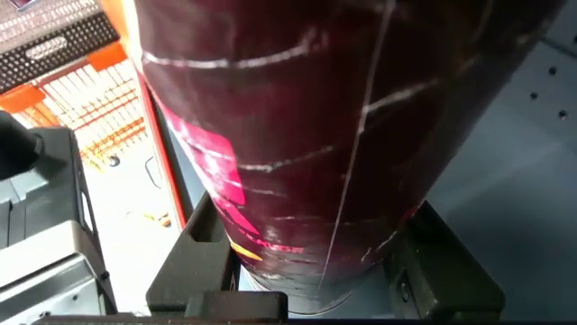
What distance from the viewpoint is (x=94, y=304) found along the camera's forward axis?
1.148 ft

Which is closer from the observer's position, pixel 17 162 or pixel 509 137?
pixel 509 137

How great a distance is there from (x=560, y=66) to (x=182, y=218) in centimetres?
32.7

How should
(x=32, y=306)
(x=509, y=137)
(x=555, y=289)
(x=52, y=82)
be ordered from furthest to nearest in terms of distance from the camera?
1. (x=52, y=82)
2. (x=32, y=306)
3. (x=509, y=137)
4. (x=555, y=289)

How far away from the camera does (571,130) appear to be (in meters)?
0.231

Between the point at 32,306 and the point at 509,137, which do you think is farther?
the point at 32,306

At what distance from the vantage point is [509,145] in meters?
0.250

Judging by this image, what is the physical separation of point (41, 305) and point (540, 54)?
56.9cm

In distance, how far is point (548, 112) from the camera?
0.796 ft

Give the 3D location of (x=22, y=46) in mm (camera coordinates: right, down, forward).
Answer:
(-493, -214, 541)

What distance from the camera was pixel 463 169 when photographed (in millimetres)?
245

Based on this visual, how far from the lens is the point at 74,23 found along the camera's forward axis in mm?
561

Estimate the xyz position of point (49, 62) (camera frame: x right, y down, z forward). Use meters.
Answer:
(-0.476, -0.197, 0.579)

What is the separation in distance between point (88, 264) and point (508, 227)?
0.439 metres

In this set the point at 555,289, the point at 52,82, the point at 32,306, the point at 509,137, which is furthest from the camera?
the point at 52,82

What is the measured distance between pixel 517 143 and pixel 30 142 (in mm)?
591

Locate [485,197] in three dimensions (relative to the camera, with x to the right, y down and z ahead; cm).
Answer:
(15.5, 2.8, 22.9)

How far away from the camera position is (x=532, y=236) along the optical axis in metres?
0.208

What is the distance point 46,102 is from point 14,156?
1.060 feet

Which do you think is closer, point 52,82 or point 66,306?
point 66,306

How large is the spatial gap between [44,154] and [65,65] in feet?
0.877

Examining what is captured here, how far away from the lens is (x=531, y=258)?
0.656 feet

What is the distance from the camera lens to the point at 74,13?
22.00 inches
